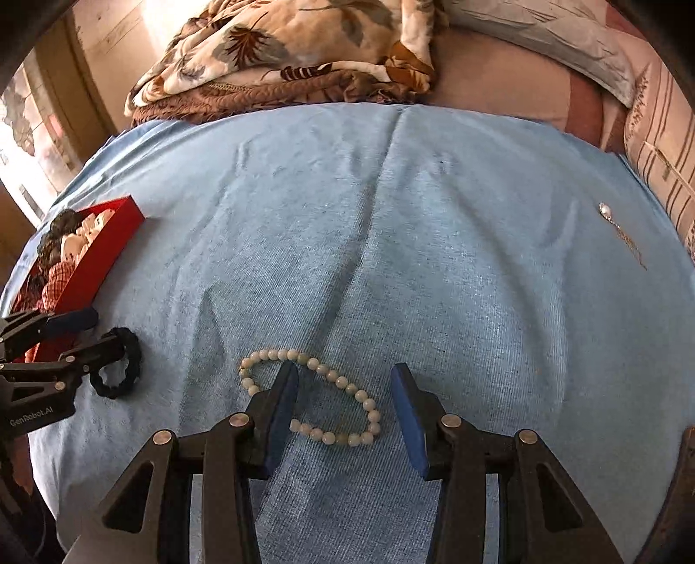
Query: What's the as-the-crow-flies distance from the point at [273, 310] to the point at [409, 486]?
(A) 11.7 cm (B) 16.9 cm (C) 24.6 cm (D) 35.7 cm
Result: (A) 11.7 cm
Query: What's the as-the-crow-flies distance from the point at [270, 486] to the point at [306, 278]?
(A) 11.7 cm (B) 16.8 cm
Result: (A) 11.7 cm
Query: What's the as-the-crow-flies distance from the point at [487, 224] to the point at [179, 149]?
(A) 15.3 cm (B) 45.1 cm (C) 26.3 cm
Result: (B) 45.1 cm
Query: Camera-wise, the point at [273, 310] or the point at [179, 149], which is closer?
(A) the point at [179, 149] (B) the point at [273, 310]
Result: (B) the point at [273, 310]
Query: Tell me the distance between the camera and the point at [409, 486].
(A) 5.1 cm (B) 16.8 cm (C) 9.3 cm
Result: (C) 9.3 cm
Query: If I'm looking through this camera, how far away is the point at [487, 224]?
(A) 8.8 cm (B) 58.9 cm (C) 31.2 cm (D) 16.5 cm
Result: (D) 16.5 cm
